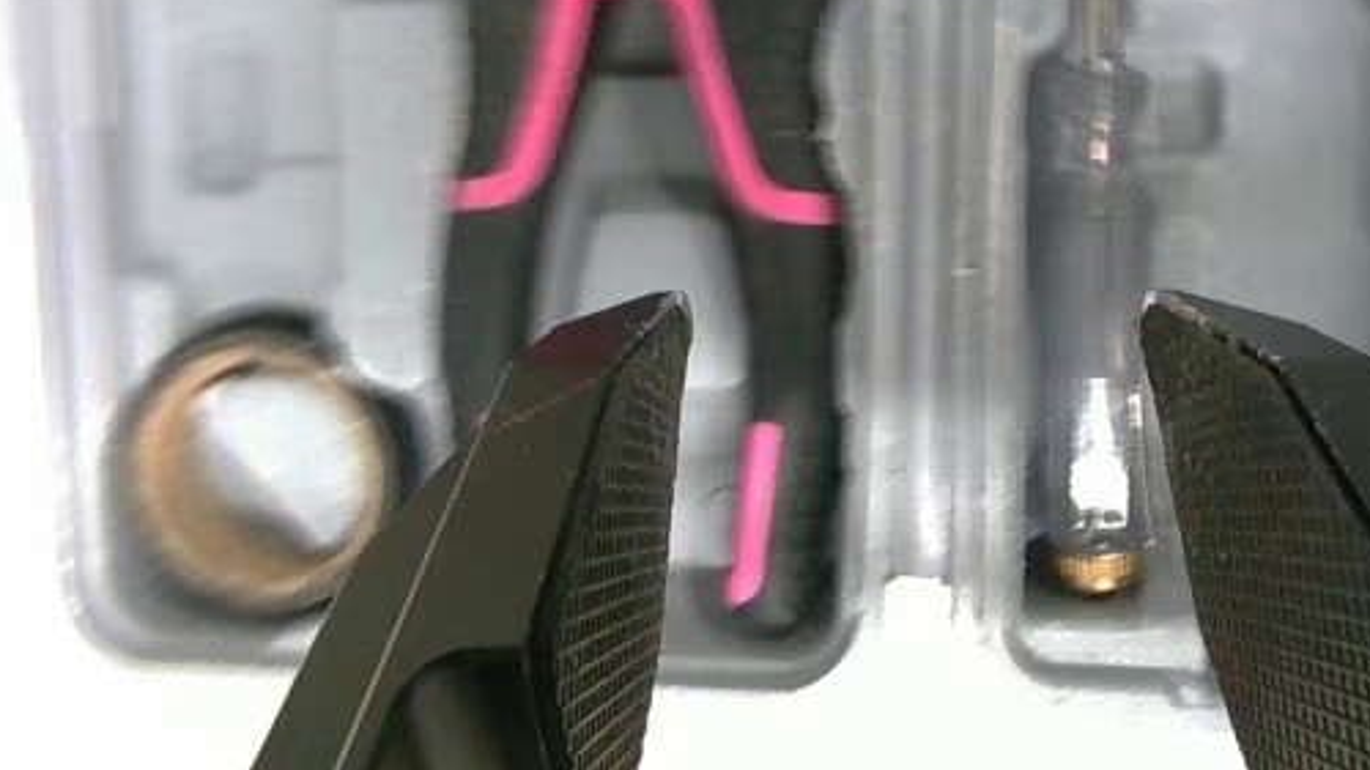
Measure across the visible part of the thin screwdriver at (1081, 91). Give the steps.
True span ≈ 1.6 cm
Endpoints: (1032, 92), (1145, 91)
Span in the image = √((1145 − 1032)² + (92 − 91)²) = 113 px
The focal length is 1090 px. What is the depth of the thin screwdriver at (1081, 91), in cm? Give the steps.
Distance = focal length × true span / span in the image = 1090 × 1.6 / 113 = 15.4 cm
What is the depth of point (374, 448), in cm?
16.0
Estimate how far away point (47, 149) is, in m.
0.157
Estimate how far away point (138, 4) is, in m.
0.158
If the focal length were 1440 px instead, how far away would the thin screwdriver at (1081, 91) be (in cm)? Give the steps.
Distance = focal length × true span / span in the image = 1440 × 1.6 / 113 = 20.4 cm
